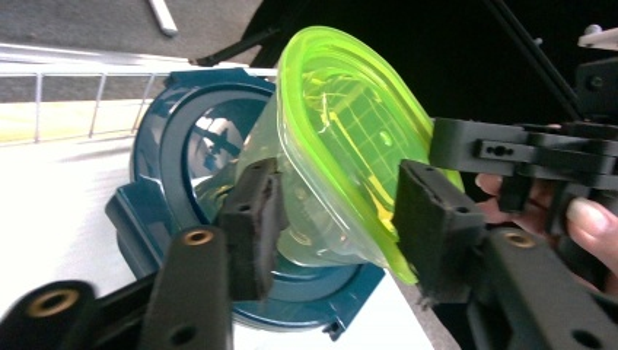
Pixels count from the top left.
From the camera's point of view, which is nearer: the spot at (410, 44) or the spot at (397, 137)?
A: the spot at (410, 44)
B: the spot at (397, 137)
B
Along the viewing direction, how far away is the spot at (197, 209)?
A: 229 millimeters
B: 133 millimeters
B
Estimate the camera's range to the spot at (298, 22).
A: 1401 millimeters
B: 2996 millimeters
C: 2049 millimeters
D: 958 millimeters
A
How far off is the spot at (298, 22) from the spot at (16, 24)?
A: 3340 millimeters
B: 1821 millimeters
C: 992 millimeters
C
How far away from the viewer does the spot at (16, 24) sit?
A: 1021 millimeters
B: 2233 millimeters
A
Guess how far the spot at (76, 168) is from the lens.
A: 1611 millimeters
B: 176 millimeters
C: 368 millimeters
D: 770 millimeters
B
